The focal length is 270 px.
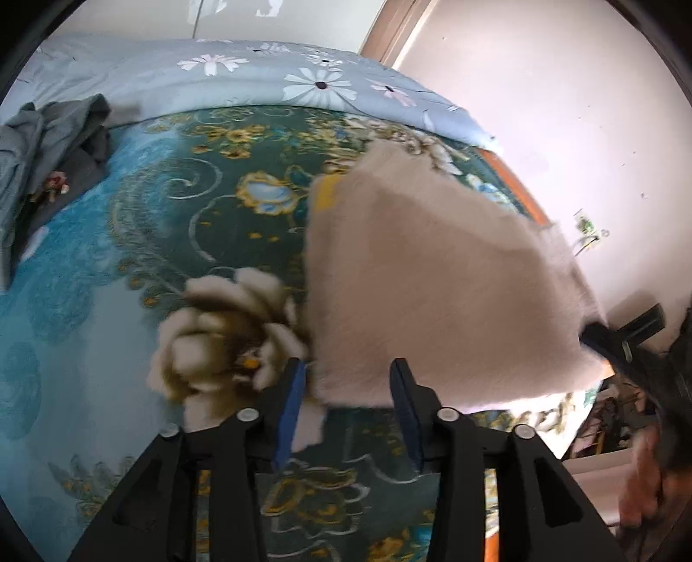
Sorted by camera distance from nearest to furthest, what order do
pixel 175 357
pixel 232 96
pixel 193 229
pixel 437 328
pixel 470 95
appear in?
pixel 437 328
pixel 175 357
pixel 193 229
pixel 232 96
pixel 470 95

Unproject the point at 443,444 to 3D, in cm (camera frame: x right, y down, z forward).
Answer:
(3.1, 4.6, 6.9)

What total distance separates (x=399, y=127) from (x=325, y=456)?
0.661 m

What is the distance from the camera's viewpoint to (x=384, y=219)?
164 millimetres

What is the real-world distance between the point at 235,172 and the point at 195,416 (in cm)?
27.5

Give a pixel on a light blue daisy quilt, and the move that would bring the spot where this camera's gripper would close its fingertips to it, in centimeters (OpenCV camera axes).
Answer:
(268, 78), offset (-14.9, -46.3, 24.6)

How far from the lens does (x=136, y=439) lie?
12.8 cm

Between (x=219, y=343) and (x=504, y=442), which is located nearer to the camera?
(x=504, y=442)

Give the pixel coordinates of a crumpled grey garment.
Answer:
[48,143]

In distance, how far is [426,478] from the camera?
18.4 cm

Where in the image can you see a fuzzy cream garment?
(433, 285)

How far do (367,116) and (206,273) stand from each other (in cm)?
52.2

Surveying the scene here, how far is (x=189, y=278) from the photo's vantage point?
0.204 metres

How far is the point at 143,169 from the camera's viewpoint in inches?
9.62

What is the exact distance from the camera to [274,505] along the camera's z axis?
0.141 metres

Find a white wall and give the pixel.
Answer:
(562, 108)

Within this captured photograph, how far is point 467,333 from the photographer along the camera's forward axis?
0.147m

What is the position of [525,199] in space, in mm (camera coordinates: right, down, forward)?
(581, -310, 671)

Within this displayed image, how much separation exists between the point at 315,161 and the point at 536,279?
0.320m

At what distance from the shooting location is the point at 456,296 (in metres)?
0.155

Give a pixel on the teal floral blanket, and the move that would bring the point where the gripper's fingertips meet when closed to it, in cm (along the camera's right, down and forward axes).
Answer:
[173, 225], offset (-17.4, -10.7, 9.3)

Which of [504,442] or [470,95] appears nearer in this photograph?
[504,442]
